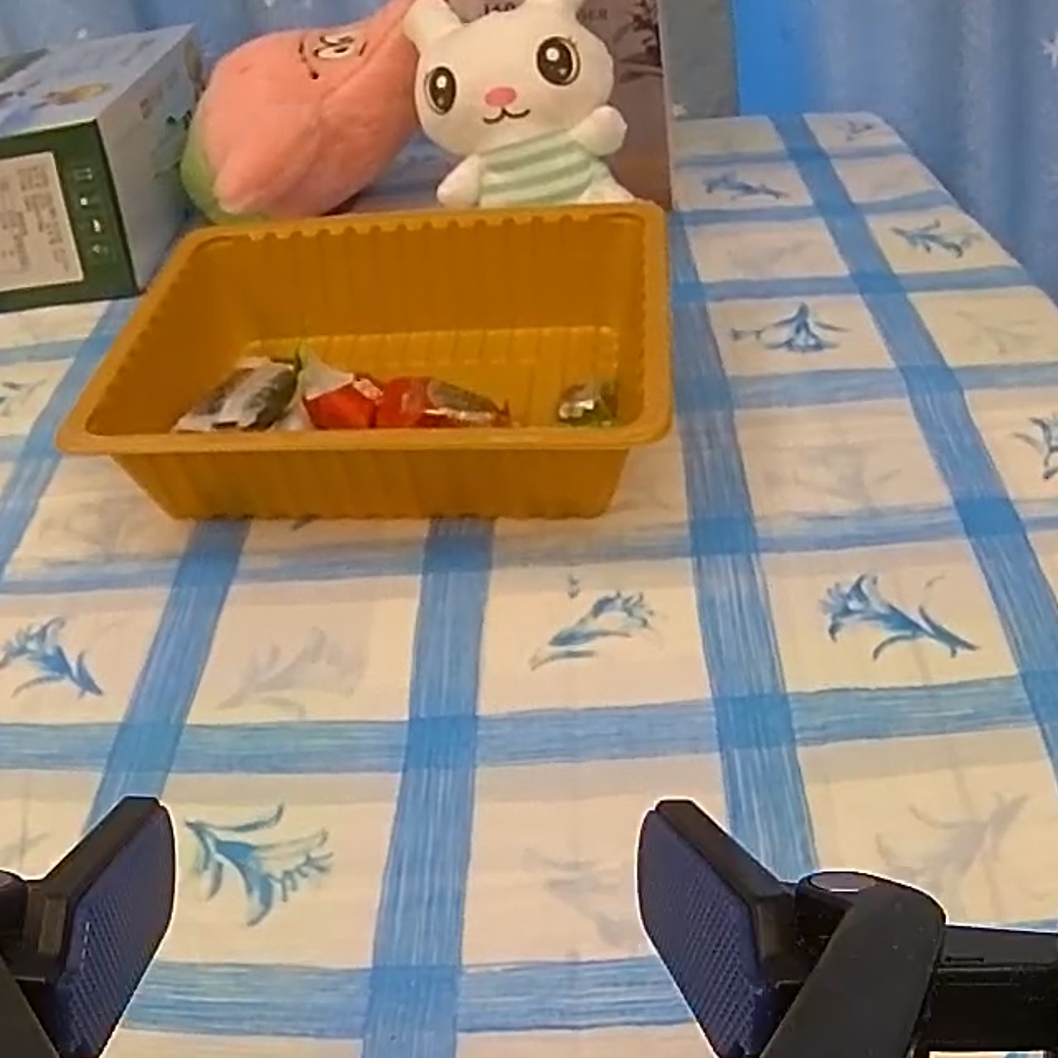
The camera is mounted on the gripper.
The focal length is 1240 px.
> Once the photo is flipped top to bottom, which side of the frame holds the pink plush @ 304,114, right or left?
left
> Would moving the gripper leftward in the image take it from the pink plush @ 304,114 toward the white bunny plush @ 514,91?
no
